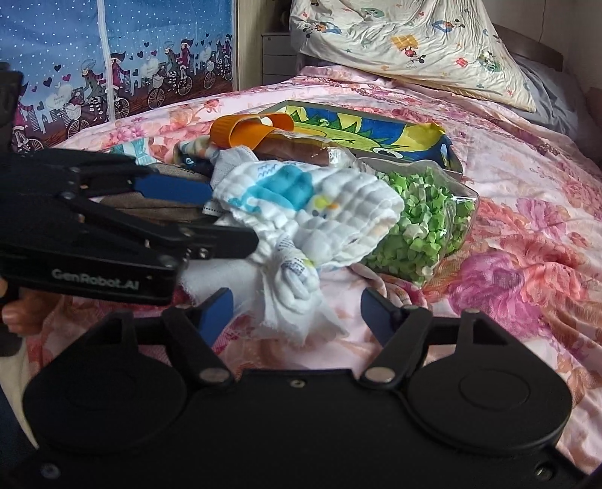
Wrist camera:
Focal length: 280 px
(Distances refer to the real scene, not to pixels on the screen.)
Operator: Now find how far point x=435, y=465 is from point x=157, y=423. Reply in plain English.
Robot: Straight line: 5.3 cm.
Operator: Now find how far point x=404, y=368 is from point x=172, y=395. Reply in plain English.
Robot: Straight line: 5.4 cm.
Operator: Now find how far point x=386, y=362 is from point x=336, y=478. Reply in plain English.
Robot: Straight line: 3.5 cm.
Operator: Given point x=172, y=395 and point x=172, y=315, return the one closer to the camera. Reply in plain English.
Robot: It looks like point x=172, y=395 is nearer.
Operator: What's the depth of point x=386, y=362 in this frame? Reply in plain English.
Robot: It's about 6.5 cm away.
